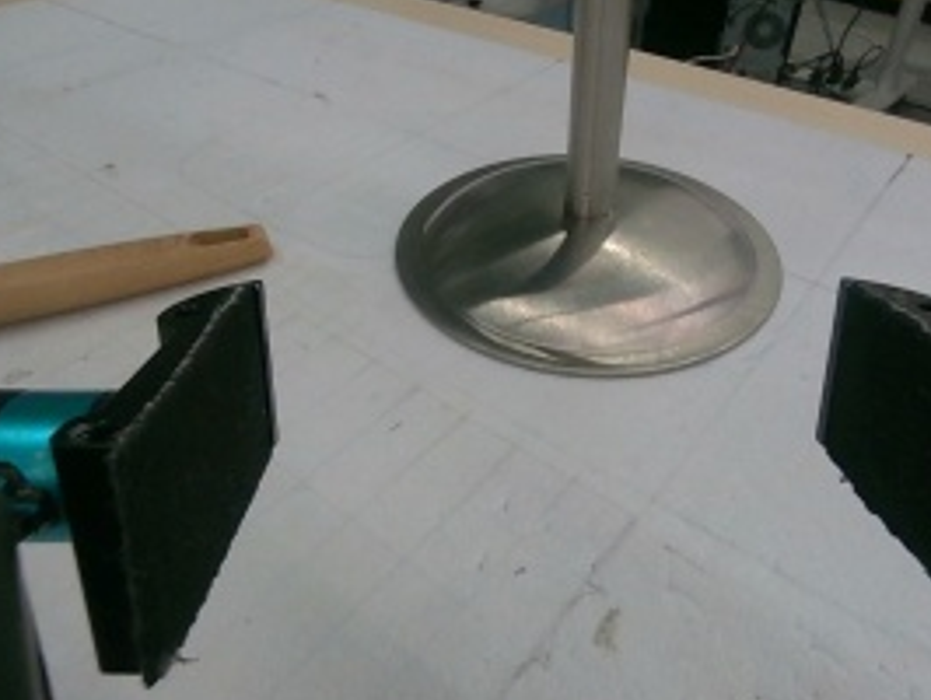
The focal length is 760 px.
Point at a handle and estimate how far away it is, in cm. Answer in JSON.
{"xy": [85, 281], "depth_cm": 26.6}
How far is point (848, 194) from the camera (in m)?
0.329
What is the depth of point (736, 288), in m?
0.270
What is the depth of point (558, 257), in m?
0.281
